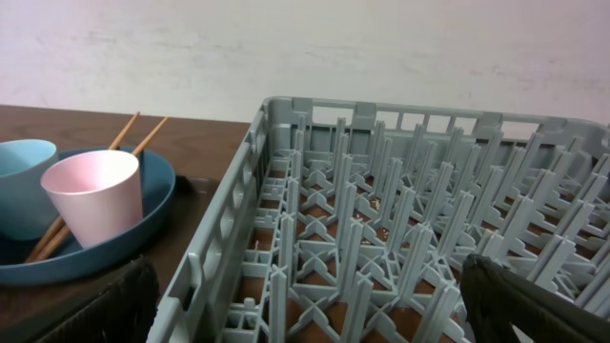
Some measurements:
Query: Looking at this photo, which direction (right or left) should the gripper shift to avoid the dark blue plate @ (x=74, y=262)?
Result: Right.
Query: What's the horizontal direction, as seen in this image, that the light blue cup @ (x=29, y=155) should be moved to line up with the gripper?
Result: Right.
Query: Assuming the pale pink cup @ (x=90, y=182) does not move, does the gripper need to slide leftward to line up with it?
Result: Yes.
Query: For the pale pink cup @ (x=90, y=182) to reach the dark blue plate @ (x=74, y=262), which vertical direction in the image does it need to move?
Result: Down.
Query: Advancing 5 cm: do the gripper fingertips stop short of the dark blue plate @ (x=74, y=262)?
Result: Yes.
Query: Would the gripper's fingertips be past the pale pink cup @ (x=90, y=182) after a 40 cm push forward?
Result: Yes.
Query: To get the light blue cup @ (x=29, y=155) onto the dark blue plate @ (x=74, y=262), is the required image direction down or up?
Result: Down.
